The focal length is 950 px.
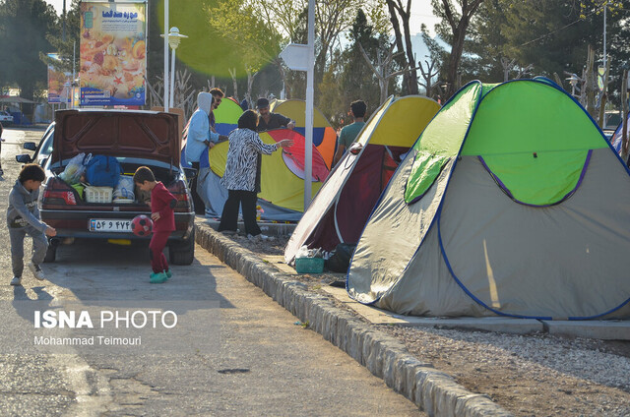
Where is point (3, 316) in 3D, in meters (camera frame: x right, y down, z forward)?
(-2.47, 0.85, 7.51)

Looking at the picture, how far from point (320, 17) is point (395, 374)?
113ft

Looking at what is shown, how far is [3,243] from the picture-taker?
12.0 m

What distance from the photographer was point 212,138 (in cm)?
1541

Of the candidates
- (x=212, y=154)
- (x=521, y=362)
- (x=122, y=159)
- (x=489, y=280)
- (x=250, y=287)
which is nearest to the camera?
(x=521, y=362)

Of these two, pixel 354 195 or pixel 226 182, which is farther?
pixel 226 182

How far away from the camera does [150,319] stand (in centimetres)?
761

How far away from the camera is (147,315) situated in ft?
25.5

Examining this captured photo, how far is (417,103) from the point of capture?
10742 millimetres

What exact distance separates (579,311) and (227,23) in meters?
40.2

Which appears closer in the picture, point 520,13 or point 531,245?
point 531,245

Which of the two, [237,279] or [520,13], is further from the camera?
[520,13]

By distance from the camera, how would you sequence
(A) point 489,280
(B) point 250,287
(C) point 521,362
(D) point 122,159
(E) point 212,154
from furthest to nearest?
(E) point 212,154
(D) point 122,159
(B) point 250,287
(A) point 489,280
(C) point 521,362

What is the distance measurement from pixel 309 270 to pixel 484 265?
101 inches

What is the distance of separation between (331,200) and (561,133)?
9.26ft

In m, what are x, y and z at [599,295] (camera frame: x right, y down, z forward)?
(2.28, 0.70, 7.57)

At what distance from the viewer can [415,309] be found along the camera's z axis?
7.45 metres

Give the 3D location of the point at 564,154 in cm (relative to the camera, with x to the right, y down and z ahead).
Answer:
(210, -45, 798)

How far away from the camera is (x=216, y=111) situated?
18.2 m

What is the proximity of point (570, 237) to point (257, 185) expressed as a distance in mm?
5592

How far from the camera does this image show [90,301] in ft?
27.1

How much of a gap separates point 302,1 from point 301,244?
3370 cm

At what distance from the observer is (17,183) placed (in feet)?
29.0
